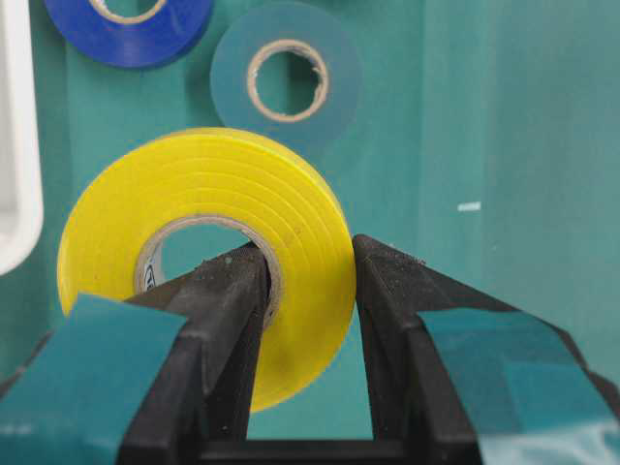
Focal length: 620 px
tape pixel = (208, 247)
